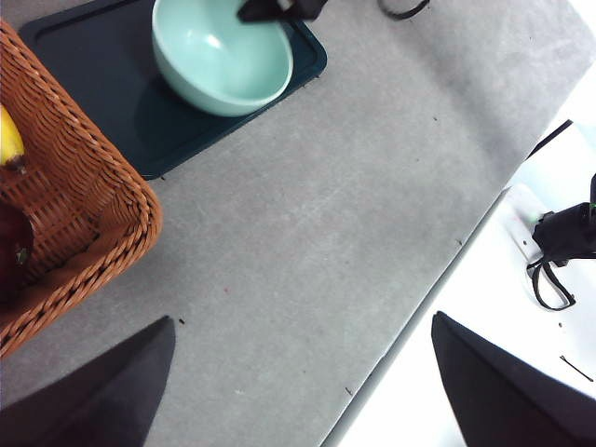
Of the banana and the black tray at x=94, y=46, the object with the smaller distance to the gripper's fingertips is the banana.
In this photo, the way the bowl at x=228, y=65 must go, left or right, to reach the banana is left.
To line the wicker basket at x=94, y=213 up with the gripper, the robot's other arm would have to move it in this image to the right.
Considering only the image's vertical axis, the way the bowl at x=228, y=65 lies from the banana is up.
the depth move for the banana to reach the bowl at x=228, y=65, relative to the camera, is farther
